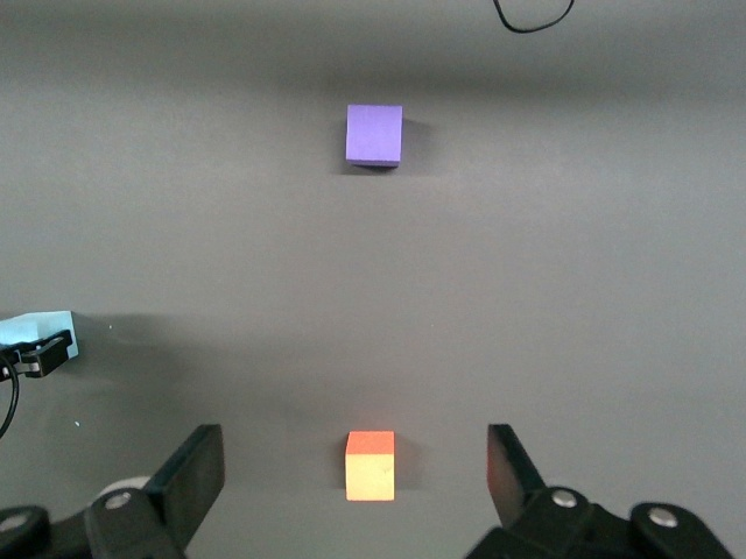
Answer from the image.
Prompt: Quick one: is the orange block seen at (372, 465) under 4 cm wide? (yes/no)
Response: no

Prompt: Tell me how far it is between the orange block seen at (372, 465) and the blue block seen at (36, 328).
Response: About 44.6 cm apart.

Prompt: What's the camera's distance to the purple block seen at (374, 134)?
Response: It's about 50.2 cm away.

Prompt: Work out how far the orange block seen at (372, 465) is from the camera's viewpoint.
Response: Looks like 55.6 cm.

